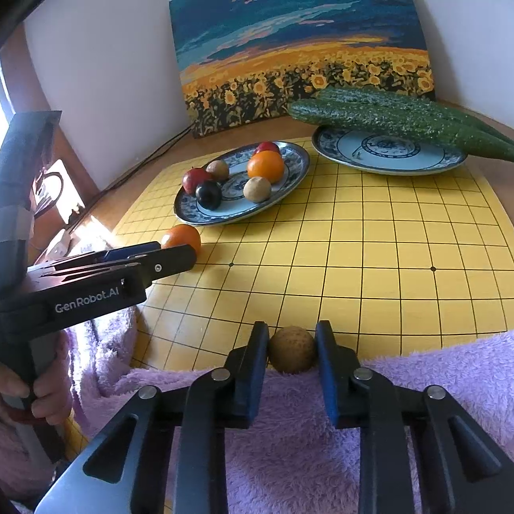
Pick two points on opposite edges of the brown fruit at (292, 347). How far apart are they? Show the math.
Actual span ≈ 2.3 cm
Opposite edges: (292, 325), (292, 374)
Span in pixels = 374 − 325 = 49 px
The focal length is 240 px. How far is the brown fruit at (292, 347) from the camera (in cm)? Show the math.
Distance = focal length × actual span ÷ span in pixels = 240 × 2.3 ÷ 49 = 11.3 cm
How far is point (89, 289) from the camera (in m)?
0.08
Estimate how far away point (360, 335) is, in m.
0.12
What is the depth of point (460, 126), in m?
0.16
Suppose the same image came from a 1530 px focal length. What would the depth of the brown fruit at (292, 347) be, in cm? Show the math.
Distance = focal length × actual span ÷ span in pixels = 1530 × 2.3 ÷ 49 = 71.8 cm
